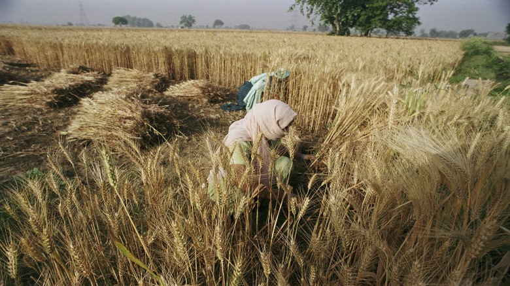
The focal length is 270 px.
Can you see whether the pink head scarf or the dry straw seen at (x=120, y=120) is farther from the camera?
the dry straw
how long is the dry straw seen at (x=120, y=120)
1.22 m
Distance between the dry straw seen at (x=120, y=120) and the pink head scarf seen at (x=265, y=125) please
1.88 m
